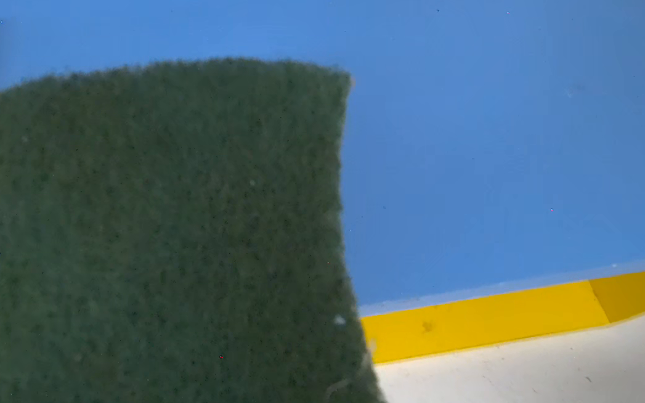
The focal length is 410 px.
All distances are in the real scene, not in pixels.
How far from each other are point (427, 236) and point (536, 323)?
18.1 cm

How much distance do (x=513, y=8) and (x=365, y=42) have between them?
0.075 m

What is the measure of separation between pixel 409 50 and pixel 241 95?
0.154 m

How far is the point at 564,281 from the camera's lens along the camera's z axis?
0.175 meters

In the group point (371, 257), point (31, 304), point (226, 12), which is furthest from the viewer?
point (226, 12)

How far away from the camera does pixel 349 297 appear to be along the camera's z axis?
7.3cm

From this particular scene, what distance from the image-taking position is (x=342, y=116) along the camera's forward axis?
0.262 ft

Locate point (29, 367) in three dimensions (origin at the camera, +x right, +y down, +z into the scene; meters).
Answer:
(-0.047, 0.025, 0.056)

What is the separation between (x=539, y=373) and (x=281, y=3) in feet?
0.876

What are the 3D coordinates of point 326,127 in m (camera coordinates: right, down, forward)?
(0.000, -0.012, 0.078)

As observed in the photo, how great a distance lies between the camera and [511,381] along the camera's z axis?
295mm

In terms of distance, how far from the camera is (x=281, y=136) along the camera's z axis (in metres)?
0.075

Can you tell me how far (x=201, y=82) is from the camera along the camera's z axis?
0.240ft

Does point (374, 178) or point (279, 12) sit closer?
point (374, 178)

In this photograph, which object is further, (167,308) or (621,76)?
(621,76)

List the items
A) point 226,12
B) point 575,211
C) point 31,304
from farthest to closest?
1. point 226,12
2. point 575,211
3. point 31,304

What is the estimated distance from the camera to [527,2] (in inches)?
9.42

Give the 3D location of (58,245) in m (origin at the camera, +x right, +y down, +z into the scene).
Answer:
(-0.043, 0.006, 0.060)

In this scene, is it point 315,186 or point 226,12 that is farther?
point 226,12

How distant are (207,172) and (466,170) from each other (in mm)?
136

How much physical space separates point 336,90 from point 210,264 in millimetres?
37

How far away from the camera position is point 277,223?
71 mm

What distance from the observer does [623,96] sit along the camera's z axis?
0.216 m
